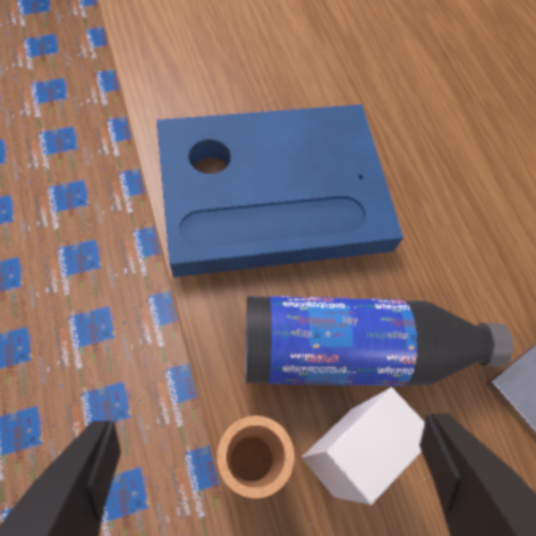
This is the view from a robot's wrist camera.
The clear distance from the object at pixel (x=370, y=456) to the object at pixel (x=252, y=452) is 13 mm.
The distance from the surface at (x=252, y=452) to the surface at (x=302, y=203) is 193 mm.
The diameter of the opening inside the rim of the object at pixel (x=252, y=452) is 33 mm.
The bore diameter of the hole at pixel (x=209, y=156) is 35 mm.
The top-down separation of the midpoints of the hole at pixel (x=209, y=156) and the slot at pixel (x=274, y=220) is 79 mm.
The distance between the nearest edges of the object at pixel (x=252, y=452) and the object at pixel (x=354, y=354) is 26 mm.
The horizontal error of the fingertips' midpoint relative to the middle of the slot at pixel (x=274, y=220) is 173 mm.
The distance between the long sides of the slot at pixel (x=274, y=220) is 33 mm.
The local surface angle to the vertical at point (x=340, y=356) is 54 deg.
